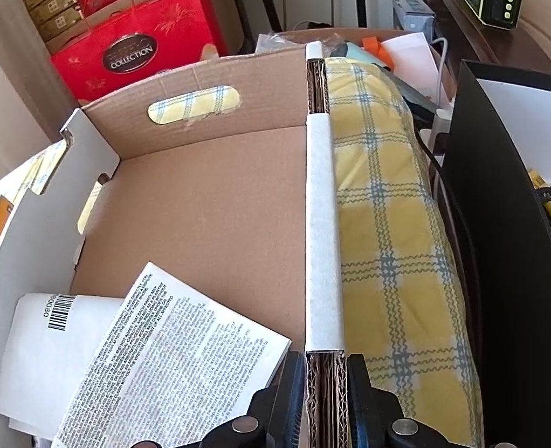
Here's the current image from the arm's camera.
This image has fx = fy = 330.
> In three-dimensional space, how far apart are point 227,405 and point 268,178? (in mm) A rough figure will do. Return JSON.
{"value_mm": 128}
> In three-dimensional space, how far apart are point 321,289 and point 61,174? (in mm) A rough figure will do. Return JSON.
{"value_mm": 201}
> In three-dimensional space, how far apart are point 332,211 and point 279,343? (in mm) A rough figure will do. Return JSON.
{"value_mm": 60}
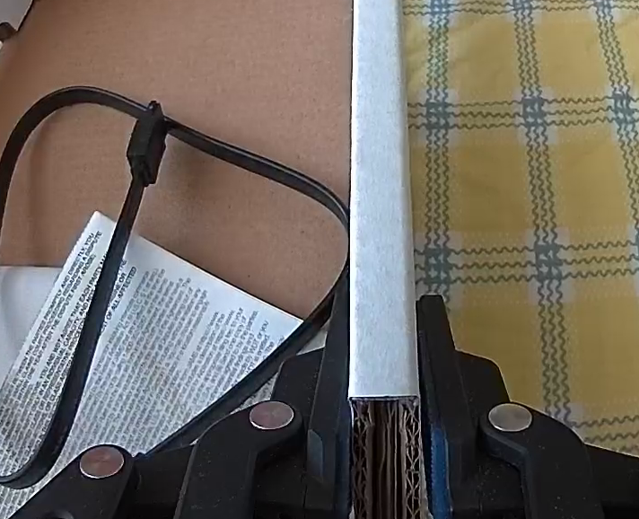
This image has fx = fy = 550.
> In three-dimensional space, how far apart are point 258,258 and point 198,148? (in mm) A rough figure will do. Return JSON.
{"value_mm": 41}
> In three-dimensional space, how far apart are point 532,382 and point 589,388? (in mm) A rough figure will do. Return JSON.
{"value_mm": 15}
> In three-dimensional space, how far apart are point 238,36 and point 426,126? (in mm) A rough figure will do. Return JSON.
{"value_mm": 74}
